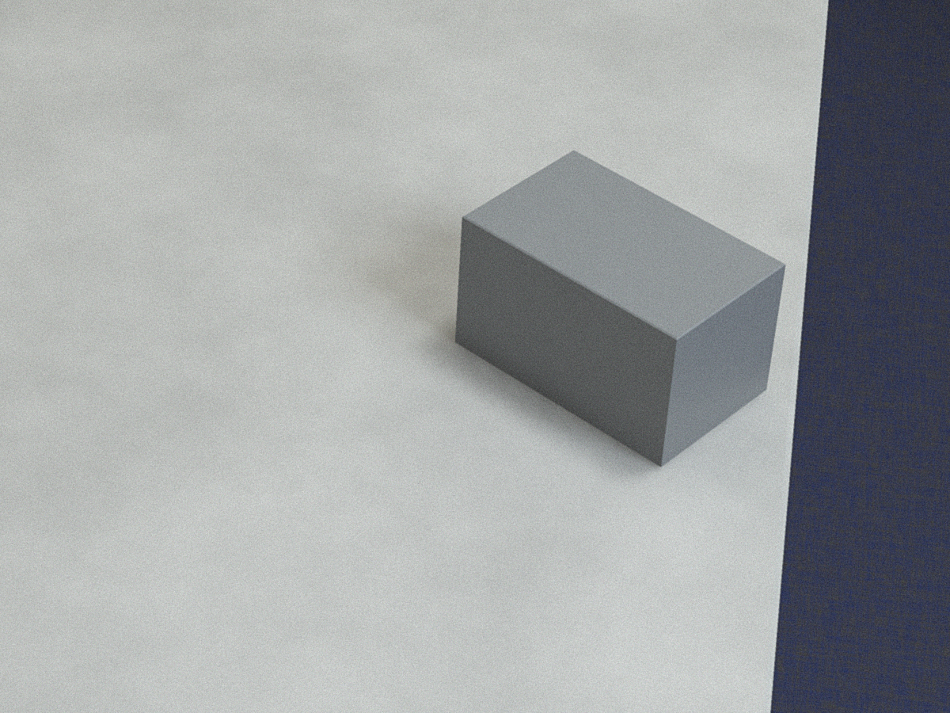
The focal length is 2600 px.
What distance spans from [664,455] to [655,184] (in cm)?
14.9

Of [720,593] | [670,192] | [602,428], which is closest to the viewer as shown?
[720,593]

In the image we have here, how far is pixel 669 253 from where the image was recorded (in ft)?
2.573

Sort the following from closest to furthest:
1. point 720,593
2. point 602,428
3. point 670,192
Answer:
point 720,593 → point 602,428 → point 670,192

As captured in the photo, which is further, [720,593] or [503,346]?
[503,346]

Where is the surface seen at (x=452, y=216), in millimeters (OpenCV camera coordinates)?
(-8, -47, 879)

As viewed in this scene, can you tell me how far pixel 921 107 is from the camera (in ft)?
7.923

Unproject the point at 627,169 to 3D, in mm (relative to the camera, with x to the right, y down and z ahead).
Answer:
(53, -65, 907)

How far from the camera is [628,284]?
77.2cm

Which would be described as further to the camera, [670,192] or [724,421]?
[670,192]

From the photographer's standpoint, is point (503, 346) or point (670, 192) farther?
point (670, 192)

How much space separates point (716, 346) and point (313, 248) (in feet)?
0.514

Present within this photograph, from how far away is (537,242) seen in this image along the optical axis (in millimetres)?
785

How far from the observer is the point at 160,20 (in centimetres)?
96.8

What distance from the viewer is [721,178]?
905 mm

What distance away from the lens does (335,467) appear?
2.547 feet

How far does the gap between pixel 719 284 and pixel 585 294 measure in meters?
0.040

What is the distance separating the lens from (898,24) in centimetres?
252.8

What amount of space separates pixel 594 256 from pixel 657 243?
0.82 inches

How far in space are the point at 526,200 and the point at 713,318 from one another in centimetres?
7.6

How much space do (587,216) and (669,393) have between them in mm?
67

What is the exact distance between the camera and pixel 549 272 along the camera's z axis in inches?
30.62

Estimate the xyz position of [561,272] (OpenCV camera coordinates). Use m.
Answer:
(0.026, -0.025, 0.775)
